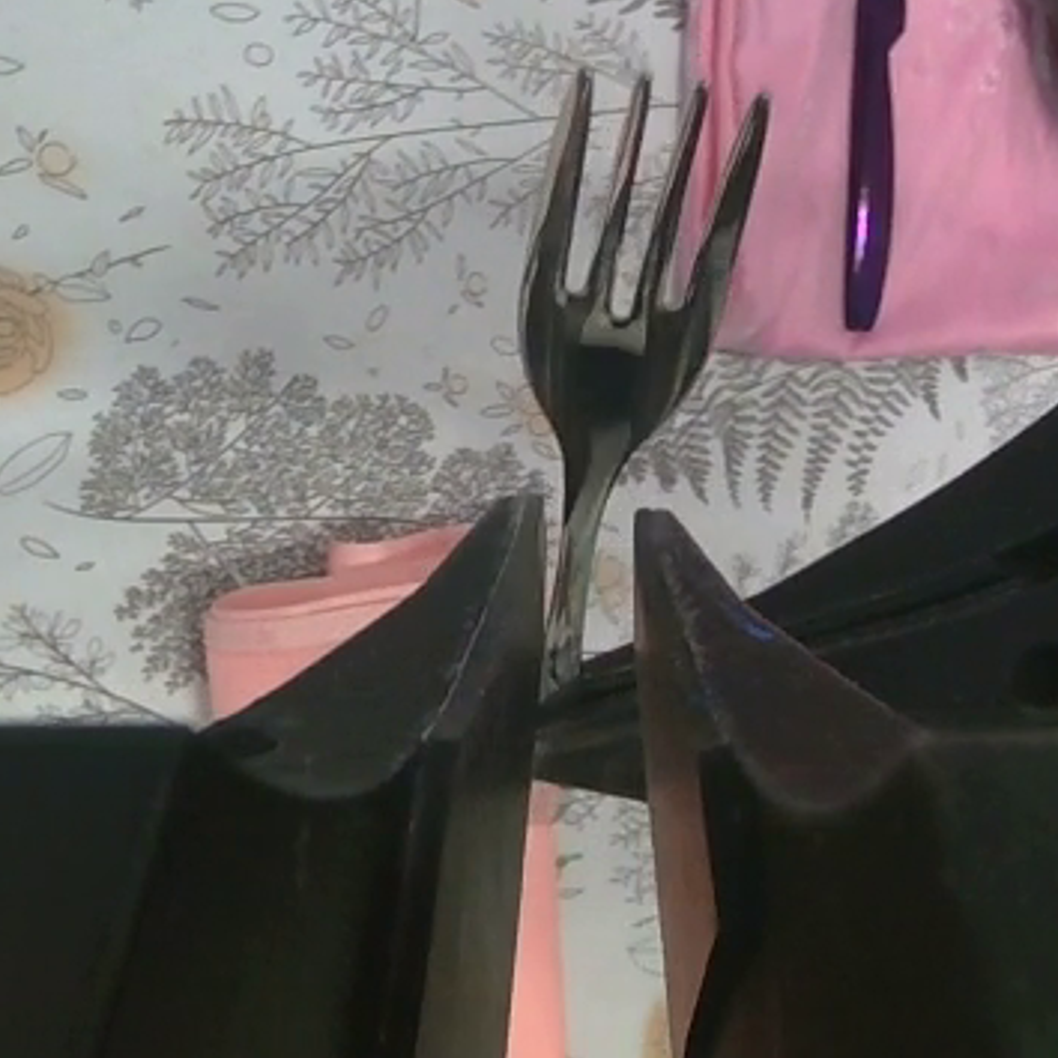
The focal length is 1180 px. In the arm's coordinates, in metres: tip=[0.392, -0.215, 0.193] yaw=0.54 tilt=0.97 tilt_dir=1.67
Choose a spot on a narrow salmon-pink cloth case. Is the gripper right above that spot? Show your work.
Narrow salmon-pink cloth case: at (270, 632)
Going straight down, the gripper lands at: (228, 439)
Gap right in the picture ~ 0.005 m
Gap up in the picture ~ -0.045 m
Picture right, in the arm's axes = (cos(yaw), sin(yaw)) = (cos(0.54), sin(0.54)) = (0.858, 0.514)
Picture up, in the arm's axes = (-sin(yaw), cos(yaw)) = (-0.514, 0.858)
Move = gap right * picture right + gap up * picture up = 0.005 * (0.858, 0.514) + (-0.045) * (-0.514, 0.858) = (0.027, -0.036) m
Target = tip + move = (0.392, -0.215) + (0.027, -0.036) = (0.419, -0.251) m
Distance to move = sqrt(0.027**2 + (-0.036)**2) = 0.045 m
Lined up (within 0.02 m)? 0.045 >= 0.02, so no
